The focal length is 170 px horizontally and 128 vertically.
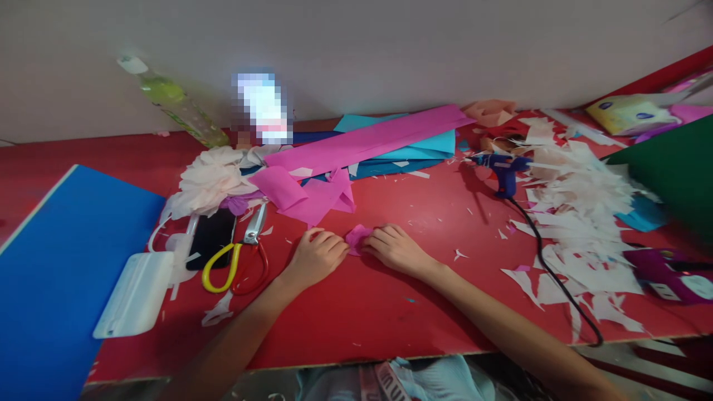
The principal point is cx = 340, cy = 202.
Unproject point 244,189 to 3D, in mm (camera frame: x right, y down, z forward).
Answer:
(-201, -36, 367)

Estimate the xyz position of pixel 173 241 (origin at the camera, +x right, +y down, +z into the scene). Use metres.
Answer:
(-0.312, 0.096, 0.327)

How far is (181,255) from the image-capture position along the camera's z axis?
320mm

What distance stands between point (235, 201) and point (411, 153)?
415mm

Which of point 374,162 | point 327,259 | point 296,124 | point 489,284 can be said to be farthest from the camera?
point 296,124

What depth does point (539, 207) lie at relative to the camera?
36.1cm

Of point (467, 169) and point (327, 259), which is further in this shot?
point (467, 169)

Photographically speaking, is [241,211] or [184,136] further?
[184,136]

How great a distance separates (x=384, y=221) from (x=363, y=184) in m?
0.12

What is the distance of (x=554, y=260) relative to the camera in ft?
1.03

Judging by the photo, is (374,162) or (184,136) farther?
(184,136)

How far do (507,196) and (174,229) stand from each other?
68.4 cm

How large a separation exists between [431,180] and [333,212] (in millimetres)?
240

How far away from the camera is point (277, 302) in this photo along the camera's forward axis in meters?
0.25

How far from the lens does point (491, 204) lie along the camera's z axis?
367mm

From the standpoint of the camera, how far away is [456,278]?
26.1 cm

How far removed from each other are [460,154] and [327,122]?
348mm

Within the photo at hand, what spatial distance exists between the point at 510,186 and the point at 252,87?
1.986 ft

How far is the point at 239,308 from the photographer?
0.933ft

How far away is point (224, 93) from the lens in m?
0.36

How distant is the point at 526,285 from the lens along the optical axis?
29.3cm

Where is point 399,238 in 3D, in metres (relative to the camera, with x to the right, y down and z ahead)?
(0.097, 0.079, 0.286)

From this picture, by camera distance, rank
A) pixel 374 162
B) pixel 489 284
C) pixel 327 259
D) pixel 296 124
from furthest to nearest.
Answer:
pixel 296 124
pixel 374 162
pixel 489 284
pixel 327 259
